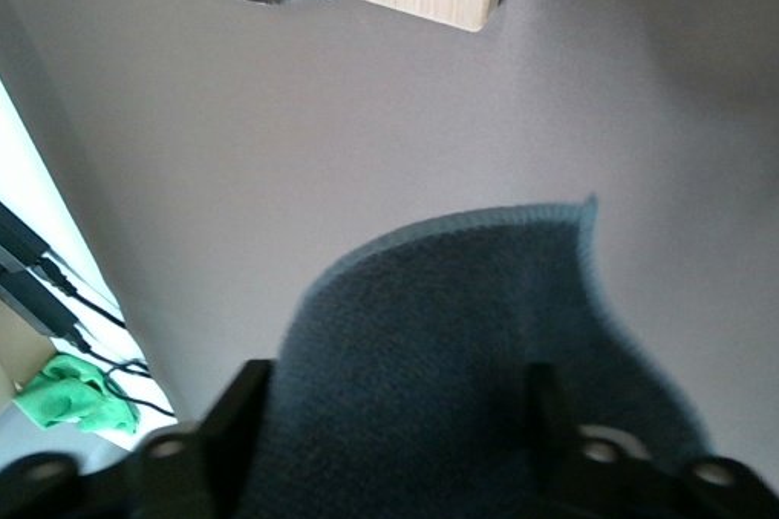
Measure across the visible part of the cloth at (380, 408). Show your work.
Real size: about 9.4 cm
Edge pixels: (254, 457), (613, 320)
Size in pixels = sqrt((613 - 254)^2 + (457 - 320)^2) = 384 px
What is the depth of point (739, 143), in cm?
21.4
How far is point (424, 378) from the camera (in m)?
0.133
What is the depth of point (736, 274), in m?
0.254
